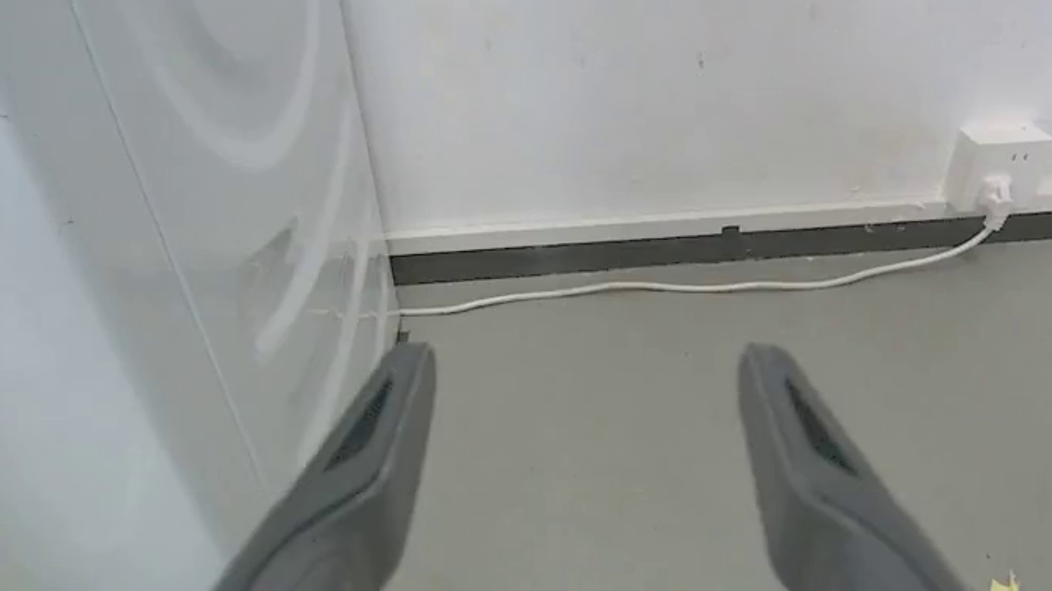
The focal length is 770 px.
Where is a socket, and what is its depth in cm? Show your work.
Pixel: (1004, 146)
Edge pixels: (949, 167), (1048, 167)
Size in pixels = 1048 - 949 = 99 px
True size ≈ 11.3 cm
Depth = focal length * true size / size in pixels = 770 * 11.3 / 99 = 87.9 cm
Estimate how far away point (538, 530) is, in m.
0.671
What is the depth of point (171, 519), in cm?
35.7
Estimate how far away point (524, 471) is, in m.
0.716
